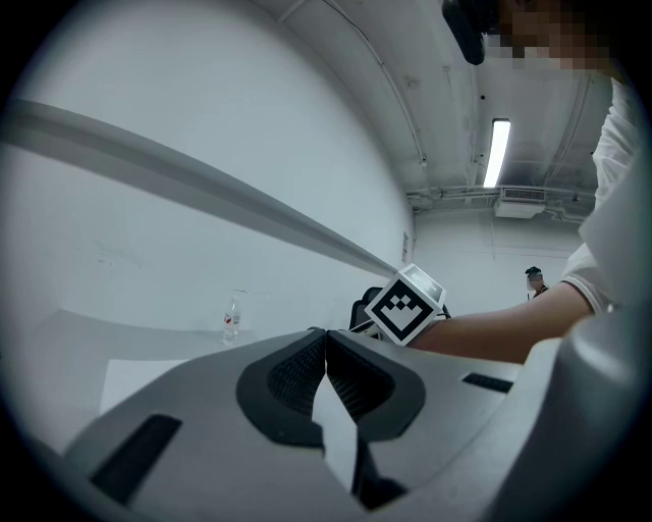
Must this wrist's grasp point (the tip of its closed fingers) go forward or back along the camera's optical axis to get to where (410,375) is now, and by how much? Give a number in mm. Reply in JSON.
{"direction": "back", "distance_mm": 61}

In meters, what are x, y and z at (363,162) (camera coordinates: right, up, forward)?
(0.389, 0.971, 1.389)

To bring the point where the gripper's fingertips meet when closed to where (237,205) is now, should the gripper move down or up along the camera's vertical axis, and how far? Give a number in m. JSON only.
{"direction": "up", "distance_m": 0.335}

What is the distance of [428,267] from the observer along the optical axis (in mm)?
2842

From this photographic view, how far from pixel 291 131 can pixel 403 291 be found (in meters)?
1.04

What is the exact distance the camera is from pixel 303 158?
0.84 metres

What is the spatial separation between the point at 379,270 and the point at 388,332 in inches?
82.49

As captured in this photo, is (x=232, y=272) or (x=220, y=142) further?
(x=232, y=272)

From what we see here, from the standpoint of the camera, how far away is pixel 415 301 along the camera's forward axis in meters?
0.15

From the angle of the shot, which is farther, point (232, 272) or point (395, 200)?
point (395, 200)

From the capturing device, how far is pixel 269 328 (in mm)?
895

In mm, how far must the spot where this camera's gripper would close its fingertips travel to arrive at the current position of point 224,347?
722

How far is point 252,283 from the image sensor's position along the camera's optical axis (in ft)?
2.67

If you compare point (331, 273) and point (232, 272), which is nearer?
point (232, 272)

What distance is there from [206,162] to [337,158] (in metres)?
0.94

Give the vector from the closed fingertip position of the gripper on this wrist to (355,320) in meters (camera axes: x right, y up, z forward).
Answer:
(0.253, -0.487, 1.148)

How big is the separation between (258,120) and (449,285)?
360.9 centimetres

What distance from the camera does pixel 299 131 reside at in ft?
2.62

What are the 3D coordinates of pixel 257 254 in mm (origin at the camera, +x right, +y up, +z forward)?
(-385, 21, 833)

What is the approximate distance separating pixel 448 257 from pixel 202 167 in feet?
12.26

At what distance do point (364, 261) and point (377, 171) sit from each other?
109.6cm

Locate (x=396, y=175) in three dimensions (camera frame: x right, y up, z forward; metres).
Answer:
(1.207, 1.382, 2.261)

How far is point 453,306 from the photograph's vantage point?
7.749 feet

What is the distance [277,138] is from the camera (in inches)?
27.54

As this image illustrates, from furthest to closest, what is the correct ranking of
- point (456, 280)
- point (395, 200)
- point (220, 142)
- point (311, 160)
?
point (456, 280)
point (395, 200)
point (311, 160)
point (220, 142)

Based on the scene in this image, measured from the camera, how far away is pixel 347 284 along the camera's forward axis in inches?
60.14

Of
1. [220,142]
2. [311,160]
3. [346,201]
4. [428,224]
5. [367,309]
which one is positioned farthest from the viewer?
[428,224]
